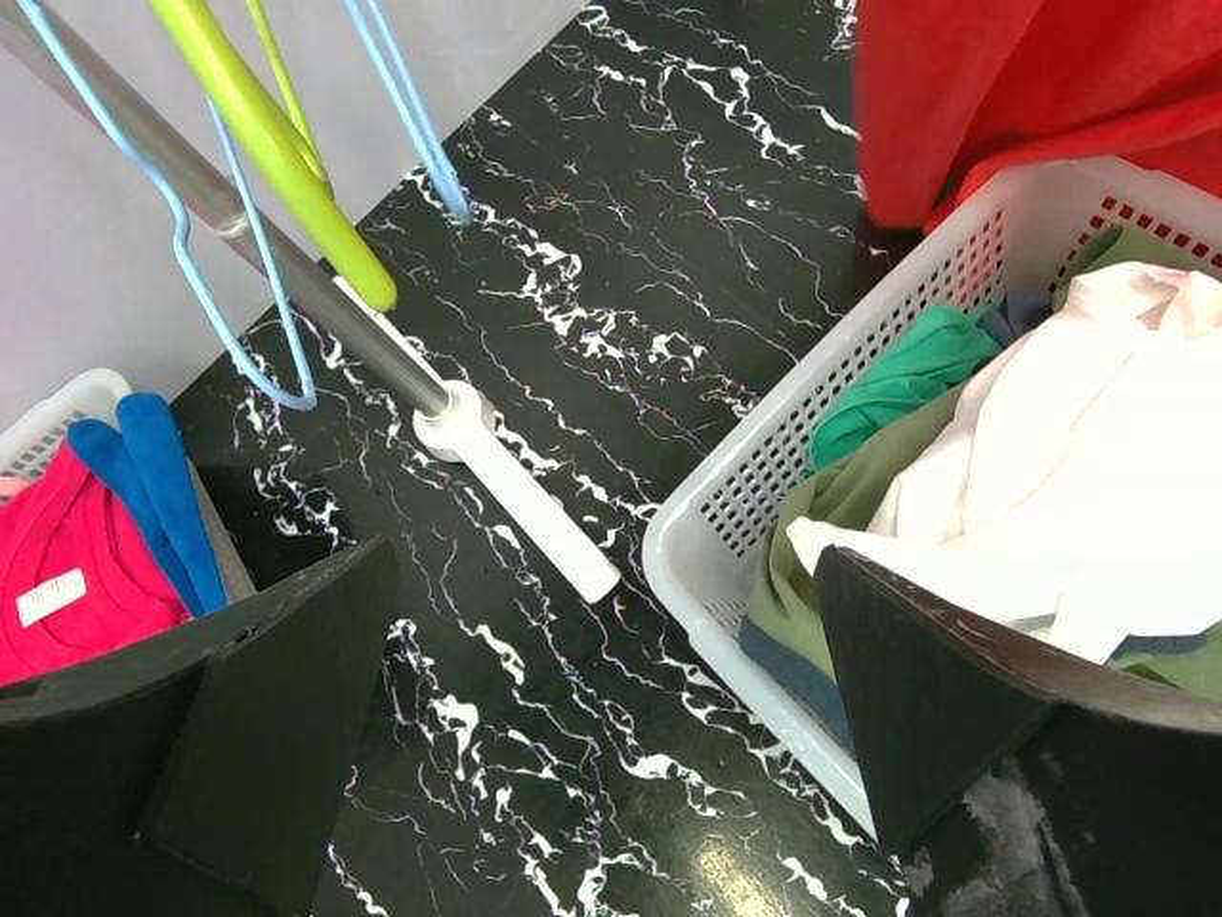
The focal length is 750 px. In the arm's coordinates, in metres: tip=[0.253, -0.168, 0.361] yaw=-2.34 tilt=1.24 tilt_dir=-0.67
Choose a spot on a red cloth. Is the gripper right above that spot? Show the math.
Red cloth: pixel (1110, 77)
Going straight down, the gripper lands at: (737, 671)
Gap right in the picture ≈ 0.207 m
Gap up in the picture ≈ 0.284 m
Picture right, in the arm's axes = (cos(yaw), sin(yaw)) = (cos(-2.34), sin(-2.34)) = (-0.696, -0.718)
Picture up, in the arm's axes = (-sin(yaw), cos(yaw)) = (0.718, -0.696)
Move = gap right × picture right + gap up × picture up = 0.207 × (-0.696, -0.718) + 0.284 × (0.718, -0.696) = (0.060, -0.346) m
Target = tip + move = (0.253, -0.168) + (0.060, -0.346) = (0.313, -0.514) m
Distance to move = √(0.060² + (-0.346)²) = 0.351 m
Lined up (within 0.02 m)? 0.351 ≥ 0.02, so no
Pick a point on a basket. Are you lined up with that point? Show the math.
Basket: pixel (1016, 234)
Going straight down, the gripper lands at: (737, 671)
Gap right in the picture ≈ 0.177 m
Gap up in the picture ≈ 0.256 m
Picture right, in the arm's axes = (cos(yaw), sin(yaw)) = (cos(-2.34), sin(-2.34)) = (-0.696, -0.718)
Picture up, in the arm's axes = (-sin(yaw), cos(yaw)) = (0.718, -0.696)
Move = gap right × picture right + gap up × picture up = 0.177 × (-0.696, -0.718) + 0.256 × (0.718, -0.696) = (0.061, -0.305) m
Target = tip + move = (0.253, -0.168) + (0.061, -0.305) = (0.314, -0.473) m
Distance to move = √(0.061² + (-0.305)²) = 0.311 m
Lined up (within 0.02 m)? 0.311 ≥ 0.02, so no
